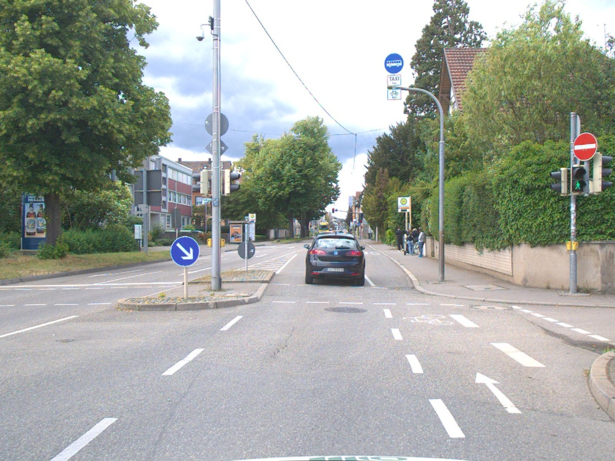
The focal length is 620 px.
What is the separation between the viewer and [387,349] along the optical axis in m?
8.15

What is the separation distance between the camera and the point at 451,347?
326 inches

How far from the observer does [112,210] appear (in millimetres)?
42489

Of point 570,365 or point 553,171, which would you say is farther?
point 553,171

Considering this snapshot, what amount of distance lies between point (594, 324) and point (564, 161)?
5748 mm

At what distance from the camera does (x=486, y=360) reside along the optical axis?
7418 millimetres

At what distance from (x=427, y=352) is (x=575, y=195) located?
833cm

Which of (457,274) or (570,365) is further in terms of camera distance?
(457,274)

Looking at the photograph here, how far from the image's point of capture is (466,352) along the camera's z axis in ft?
25.8

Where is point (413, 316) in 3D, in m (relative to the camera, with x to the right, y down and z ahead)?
(1.94, 1.50, 11.29)

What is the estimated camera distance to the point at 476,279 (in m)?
18.5

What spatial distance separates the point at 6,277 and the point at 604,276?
18345 millimetres

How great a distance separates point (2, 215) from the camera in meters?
39.0

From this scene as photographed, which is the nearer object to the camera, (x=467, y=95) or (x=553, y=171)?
(x=553, y=171)

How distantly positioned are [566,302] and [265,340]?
7.41m

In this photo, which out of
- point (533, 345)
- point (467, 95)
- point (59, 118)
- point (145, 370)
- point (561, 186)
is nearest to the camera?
point (145, 370)

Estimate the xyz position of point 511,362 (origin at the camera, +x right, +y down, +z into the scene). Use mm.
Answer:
(2461, 1512, 7421)

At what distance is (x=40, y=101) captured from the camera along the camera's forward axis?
24.2m

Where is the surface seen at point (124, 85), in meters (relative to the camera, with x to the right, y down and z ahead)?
(-8.14, -6.14, 27.81)

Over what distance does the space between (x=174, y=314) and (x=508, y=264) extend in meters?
9.63

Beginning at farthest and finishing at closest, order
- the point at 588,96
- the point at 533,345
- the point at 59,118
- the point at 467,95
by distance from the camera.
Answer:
the point at 59,118
the point at 467,95
the point at 588,96
the point at 533,345

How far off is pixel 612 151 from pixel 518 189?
2.31 metres

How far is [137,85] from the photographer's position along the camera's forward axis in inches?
1167
